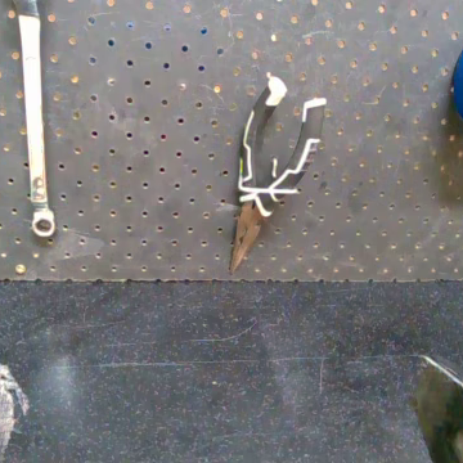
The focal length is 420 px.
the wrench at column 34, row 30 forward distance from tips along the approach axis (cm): 23
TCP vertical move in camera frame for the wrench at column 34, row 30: up
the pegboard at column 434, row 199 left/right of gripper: right
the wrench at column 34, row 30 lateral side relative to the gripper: left
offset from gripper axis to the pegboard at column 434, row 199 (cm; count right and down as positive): [19, 7]
